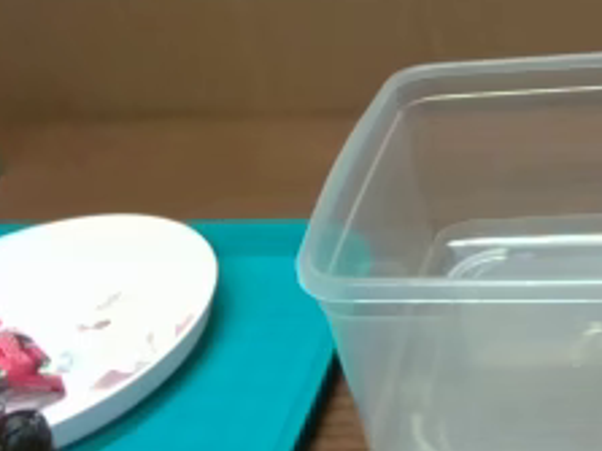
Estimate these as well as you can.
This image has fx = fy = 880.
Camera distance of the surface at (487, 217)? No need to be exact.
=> 46 cm
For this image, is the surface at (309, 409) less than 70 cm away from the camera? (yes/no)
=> yes
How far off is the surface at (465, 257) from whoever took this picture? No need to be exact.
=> 45 cm
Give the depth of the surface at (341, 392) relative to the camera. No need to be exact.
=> 40 cm
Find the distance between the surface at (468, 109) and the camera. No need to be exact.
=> 42 cm
